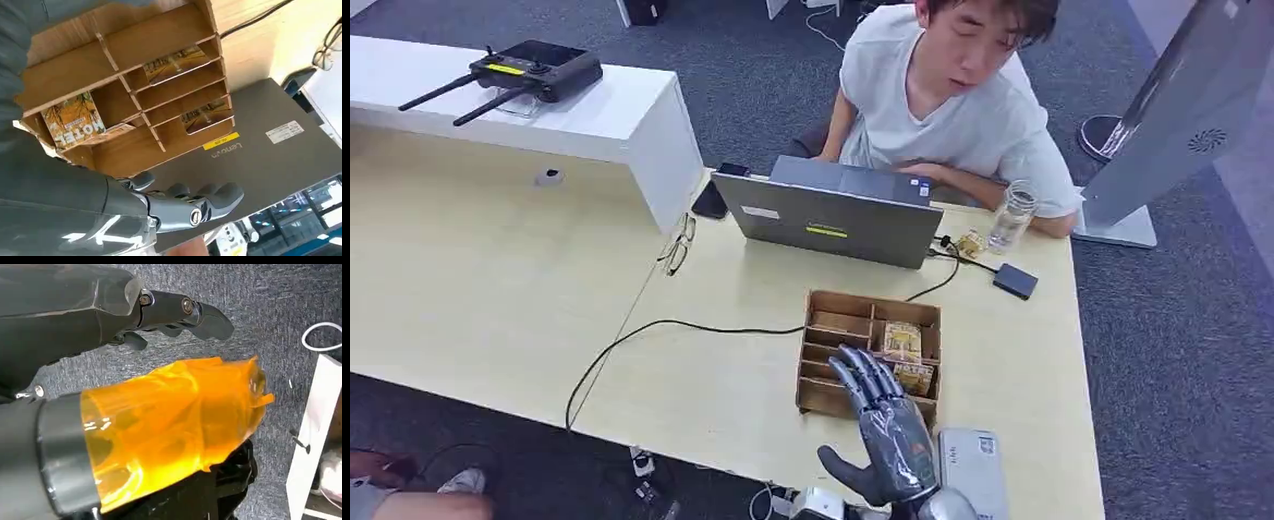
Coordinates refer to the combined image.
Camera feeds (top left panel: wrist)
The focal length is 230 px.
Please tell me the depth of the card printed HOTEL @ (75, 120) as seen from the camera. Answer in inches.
9.7 in
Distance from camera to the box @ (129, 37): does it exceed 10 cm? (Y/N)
Y
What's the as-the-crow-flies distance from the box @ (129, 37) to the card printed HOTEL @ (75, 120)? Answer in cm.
10.4 cm
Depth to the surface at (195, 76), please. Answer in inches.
10.3 in
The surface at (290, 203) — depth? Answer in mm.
4950 mm
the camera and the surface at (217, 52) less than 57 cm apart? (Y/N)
Y
